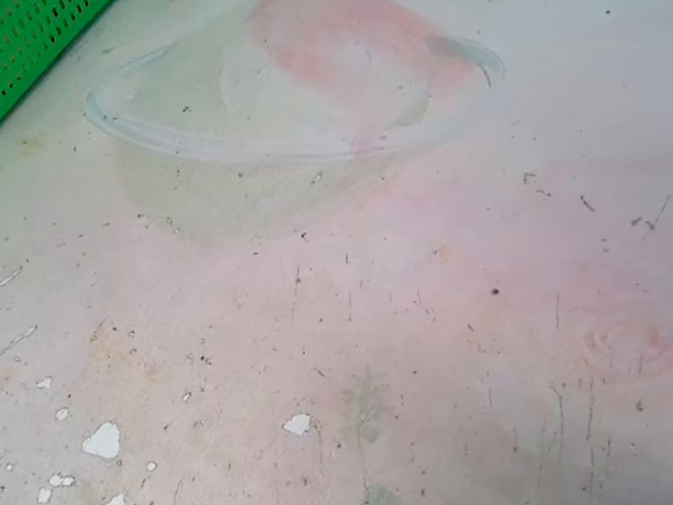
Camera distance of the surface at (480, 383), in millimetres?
I'd say 275 millimetres.
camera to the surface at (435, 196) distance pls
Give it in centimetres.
I'd estimate 33.6 centimetres.
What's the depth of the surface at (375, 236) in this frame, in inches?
Looks like 13.0 inches.
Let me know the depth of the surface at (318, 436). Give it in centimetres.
The depth is 27.5 centimetres.
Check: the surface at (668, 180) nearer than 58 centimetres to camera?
Yes
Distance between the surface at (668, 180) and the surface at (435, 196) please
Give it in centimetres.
Straight line: 10.4 centimetres.
